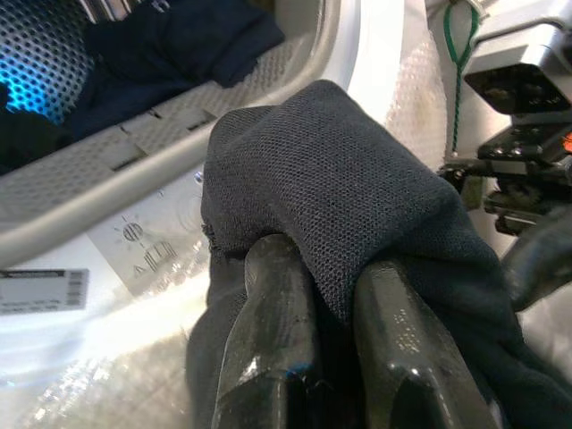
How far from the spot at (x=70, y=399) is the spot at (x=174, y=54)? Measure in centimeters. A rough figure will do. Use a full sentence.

From the spot at (x=174, y=54) to the spot at (x=70, y=399) it is 26cm.

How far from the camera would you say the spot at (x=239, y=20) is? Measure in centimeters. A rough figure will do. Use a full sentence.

The distance from the camera to the spot at (x=239, y=20) is 31cm.

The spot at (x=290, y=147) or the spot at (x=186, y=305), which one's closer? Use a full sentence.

In the comparison between the spot at (x=186, y=305) and the spot at (x=290, y=147), the closer to the camera is the spot at (x=290, y=147).

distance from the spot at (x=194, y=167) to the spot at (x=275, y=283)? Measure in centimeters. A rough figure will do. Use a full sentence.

Going straight from the spot at (x=194, y=167) to the spot at (x=275, y=283) covers 19cm.

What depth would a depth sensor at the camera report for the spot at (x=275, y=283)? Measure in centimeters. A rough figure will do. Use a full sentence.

In camera coordinates, the spot at (x=275, y=283) has a depth of 7cm.

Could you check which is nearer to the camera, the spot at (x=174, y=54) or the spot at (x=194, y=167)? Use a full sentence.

Between the spot at (x=174, y=54) and the spot at (x=194, y=167), the lens is nearest to the spot at (x=194, y=167).

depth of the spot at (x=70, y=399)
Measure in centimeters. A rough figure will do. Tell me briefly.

The spot at (x=70, y=399) sits 19cm from the camera.

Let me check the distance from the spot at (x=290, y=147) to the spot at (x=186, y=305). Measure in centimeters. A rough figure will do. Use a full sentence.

A string stretched from the spot at (x=290, y=147) to the spot at (x=186, y=305) would measure 17cm.

